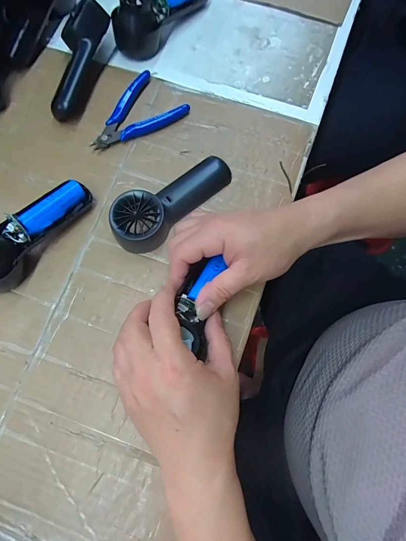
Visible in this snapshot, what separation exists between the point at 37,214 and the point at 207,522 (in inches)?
11.86

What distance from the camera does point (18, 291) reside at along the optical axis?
0.994 feet

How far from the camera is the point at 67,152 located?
0.357 metres

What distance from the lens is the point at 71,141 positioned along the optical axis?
362 mm

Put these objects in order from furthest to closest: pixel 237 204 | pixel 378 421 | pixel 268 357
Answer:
pixel 268 357 > pixel 237 204 > pixel 378 421

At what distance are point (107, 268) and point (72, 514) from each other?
0.759 feet

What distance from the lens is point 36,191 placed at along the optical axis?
1.119ft

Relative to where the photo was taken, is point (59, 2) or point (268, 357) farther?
point (268, 357)

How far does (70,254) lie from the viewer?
321 millimetres

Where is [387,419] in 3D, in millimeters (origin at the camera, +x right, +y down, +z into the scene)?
(148, 121, 243)

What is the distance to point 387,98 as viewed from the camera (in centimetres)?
63.7

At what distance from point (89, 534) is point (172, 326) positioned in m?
0.204

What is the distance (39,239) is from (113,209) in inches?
3.24

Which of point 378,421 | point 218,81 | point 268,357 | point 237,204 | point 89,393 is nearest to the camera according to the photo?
point 378,421

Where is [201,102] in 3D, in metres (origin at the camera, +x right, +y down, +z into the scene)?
(-0.003, -0.208, 0.388)

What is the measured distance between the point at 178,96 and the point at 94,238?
0.214 m

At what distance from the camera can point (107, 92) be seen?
0.390 meters

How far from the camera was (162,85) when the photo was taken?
0.395m

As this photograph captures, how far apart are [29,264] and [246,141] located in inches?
11.30

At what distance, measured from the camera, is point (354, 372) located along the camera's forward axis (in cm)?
28.1

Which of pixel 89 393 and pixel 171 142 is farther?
pixel 171 142

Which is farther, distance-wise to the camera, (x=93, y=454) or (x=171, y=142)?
(x=171, y=142)

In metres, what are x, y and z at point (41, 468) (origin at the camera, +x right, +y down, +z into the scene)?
(-0.149, 0.183, 0.255)
